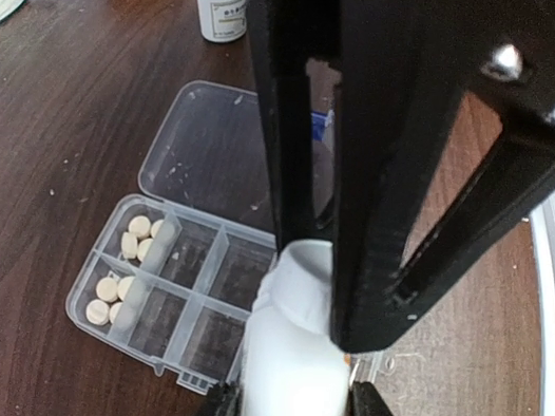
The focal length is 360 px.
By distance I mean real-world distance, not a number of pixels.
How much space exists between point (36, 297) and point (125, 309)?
0.183 feet

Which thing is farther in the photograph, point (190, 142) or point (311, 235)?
point (190, 142)

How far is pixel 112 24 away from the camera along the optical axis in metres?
0.26

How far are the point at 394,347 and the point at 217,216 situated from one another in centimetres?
9.6

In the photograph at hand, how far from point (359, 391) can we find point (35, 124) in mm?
251

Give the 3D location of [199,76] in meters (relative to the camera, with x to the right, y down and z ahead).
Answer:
(-0.052, -0.087, 0.222)

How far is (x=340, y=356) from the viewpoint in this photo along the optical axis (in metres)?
0.09

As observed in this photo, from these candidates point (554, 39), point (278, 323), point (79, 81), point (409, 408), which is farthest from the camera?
point (79, 81)

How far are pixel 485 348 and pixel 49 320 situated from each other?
0.21m

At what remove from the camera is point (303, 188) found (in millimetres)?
92

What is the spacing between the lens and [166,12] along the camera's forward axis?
270mm

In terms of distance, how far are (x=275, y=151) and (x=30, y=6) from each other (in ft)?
1.43

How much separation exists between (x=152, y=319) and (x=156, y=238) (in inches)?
1.48

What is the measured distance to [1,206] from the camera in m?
0.17

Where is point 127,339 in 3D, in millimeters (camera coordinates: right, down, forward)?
(-65, 56, 136)

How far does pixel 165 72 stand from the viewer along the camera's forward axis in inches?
8.87

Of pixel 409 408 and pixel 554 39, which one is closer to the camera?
pixel 554 39

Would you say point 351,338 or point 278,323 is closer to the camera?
point 351,338

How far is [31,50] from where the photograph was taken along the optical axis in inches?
10.07

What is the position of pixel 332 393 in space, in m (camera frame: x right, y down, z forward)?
(0.014, 0.046, 0.080)

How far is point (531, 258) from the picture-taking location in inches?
6.22

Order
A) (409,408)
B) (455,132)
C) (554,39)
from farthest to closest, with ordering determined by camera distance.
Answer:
(455,132)
(409,408)
(554,39)

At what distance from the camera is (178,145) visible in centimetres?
19.2
